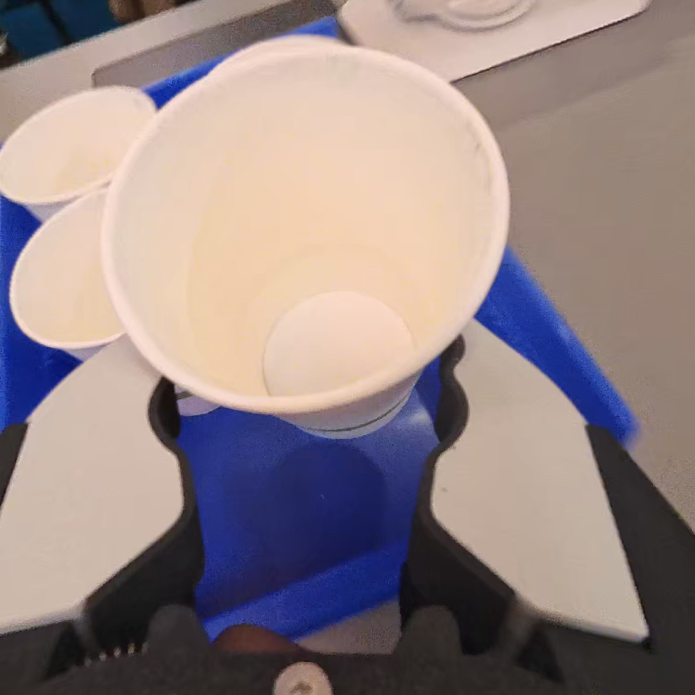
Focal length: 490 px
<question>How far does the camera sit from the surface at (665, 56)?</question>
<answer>I'd estimate 39.9 centimetres.</answer>
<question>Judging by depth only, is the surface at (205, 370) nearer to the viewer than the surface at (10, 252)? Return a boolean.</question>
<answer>True</answer>
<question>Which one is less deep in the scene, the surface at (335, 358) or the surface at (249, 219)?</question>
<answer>I'd say the surface at (249, 219).</answer>
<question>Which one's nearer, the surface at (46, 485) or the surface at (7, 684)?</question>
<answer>the surface at (7, 684)</answer>
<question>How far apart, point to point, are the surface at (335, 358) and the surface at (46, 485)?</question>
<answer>9.4 centimetres or so.</answer>
